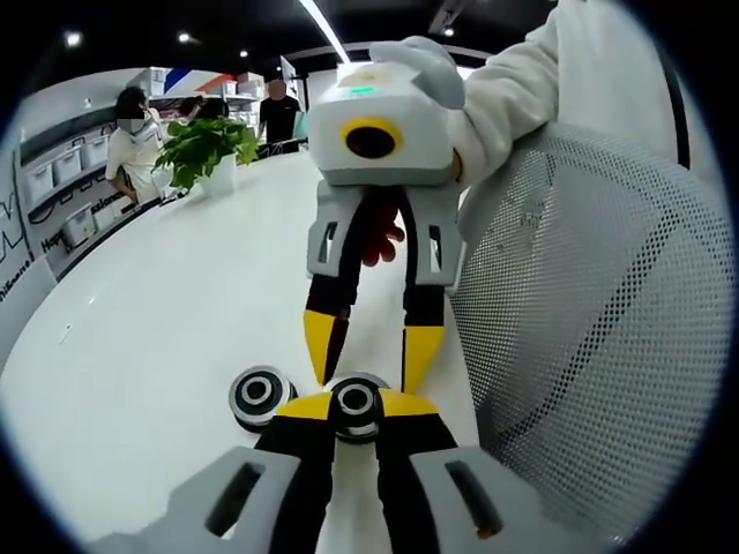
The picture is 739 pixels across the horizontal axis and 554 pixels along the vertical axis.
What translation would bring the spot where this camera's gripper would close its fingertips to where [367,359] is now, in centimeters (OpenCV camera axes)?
(-0.2, -0.3, 5.2)

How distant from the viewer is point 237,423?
0.407 feet

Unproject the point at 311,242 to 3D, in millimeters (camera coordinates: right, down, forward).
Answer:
(-34, -25, 152)

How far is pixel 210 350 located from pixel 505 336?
9.84 inches

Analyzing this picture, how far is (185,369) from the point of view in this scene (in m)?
0.15

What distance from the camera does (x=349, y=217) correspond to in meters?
0.15

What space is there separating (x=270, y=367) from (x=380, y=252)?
11.8 centimetres

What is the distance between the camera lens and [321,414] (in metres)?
0.09

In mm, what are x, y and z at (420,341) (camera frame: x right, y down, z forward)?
(30, 32, 127)

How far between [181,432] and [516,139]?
39.2cm

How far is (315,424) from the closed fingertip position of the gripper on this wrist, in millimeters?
44

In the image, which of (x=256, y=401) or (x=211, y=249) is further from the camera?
(x=211, y=249)

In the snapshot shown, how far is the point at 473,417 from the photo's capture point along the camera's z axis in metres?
0.12

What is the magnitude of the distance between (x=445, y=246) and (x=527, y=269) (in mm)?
99

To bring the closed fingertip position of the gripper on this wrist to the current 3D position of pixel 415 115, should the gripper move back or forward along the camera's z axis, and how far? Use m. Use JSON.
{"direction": "back", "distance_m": 0.030}

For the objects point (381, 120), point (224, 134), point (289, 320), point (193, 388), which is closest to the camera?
point (381, 120)

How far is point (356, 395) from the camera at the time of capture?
128mm

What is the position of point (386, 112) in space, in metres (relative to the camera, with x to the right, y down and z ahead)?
(0.009, -0.071, 0.085)

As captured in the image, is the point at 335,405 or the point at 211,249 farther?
the point at 211,249

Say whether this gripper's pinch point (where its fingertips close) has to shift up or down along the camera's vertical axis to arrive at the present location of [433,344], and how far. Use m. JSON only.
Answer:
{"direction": "up", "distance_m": 0.025}

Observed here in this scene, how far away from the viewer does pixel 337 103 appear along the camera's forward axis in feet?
0.28

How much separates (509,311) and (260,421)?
0.20 metres

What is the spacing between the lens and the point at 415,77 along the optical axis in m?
0.08

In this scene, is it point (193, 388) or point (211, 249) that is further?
point (211, 249)

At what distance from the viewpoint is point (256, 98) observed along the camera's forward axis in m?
3.00

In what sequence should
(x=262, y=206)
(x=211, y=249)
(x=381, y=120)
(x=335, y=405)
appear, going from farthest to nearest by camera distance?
(x=262, y=206), (x=211, y=249), (x=335, y=405), (x=381, y=120)

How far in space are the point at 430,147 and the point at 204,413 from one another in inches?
8.43
